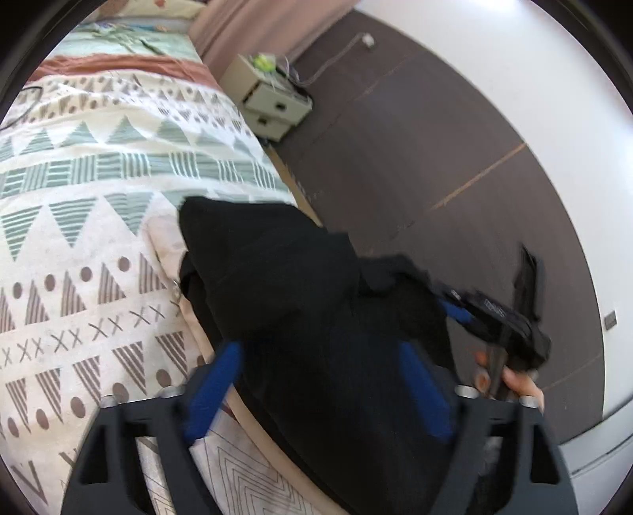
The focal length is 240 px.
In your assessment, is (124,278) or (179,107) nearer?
(124,278)

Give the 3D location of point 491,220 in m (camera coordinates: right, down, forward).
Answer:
(0.757, -0.238, 0.852)

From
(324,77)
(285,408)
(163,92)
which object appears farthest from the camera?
(324,77)

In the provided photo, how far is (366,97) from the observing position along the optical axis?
1.014 m

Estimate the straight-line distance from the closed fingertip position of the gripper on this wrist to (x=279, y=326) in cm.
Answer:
2.2

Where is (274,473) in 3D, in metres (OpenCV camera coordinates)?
(-0.045, 0.206, 0.189)

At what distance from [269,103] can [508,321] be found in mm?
1282

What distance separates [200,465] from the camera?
0.144 metres

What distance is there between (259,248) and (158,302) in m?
0.138

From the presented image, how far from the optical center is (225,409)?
0.630 ft

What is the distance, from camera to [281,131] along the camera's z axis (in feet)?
4.079

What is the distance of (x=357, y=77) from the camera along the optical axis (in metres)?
1.000

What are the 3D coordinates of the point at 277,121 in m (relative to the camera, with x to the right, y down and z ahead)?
(-0.221, -0.852, 1.153)

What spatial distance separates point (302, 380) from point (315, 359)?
0.016 meters

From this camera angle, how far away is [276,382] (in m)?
0.136

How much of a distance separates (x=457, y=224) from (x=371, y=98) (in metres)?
0.768

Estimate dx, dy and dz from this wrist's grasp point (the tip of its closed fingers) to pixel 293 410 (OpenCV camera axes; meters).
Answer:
(-0.014, 0.047, 0.002)

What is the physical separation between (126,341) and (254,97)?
1176 mm

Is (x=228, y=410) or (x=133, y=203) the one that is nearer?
(x=228, y=410)

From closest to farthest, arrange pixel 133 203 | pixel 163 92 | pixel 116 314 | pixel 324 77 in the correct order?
pixel 116 314, pixel 133 203, pixel 163 92, pixel 324 77

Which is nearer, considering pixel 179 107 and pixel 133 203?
pixel 133 203

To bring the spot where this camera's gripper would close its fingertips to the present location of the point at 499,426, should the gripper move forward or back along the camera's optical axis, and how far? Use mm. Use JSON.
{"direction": "back", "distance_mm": 78}

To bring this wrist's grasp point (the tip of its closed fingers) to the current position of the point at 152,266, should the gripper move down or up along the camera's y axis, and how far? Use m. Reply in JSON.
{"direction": "up", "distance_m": 0.044}

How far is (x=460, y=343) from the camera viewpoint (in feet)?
3.364

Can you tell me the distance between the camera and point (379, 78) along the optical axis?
0.945 metres

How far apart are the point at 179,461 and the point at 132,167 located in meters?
0.347

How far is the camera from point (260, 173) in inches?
16.47
